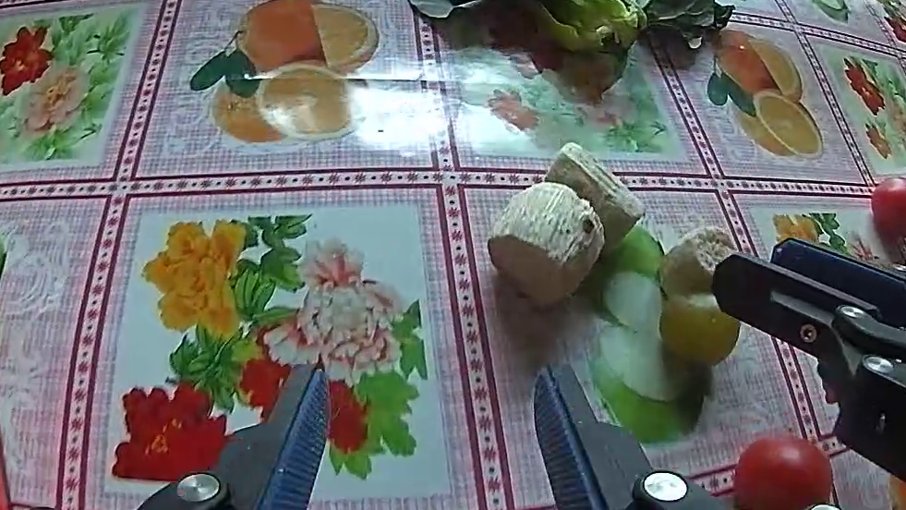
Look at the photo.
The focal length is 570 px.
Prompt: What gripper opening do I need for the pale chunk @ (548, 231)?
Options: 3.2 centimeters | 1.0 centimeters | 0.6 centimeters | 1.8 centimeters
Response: 3.2 centimeters

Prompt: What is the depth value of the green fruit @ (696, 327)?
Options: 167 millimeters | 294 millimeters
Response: 167 millimeters

